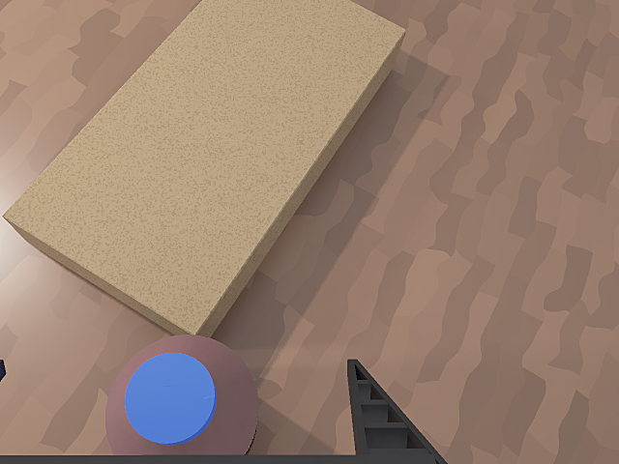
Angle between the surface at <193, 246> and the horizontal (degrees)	0
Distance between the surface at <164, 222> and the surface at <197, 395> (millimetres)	147
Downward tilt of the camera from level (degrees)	67
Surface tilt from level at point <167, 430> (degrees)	0
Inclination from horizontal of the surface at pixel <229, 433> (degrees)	57
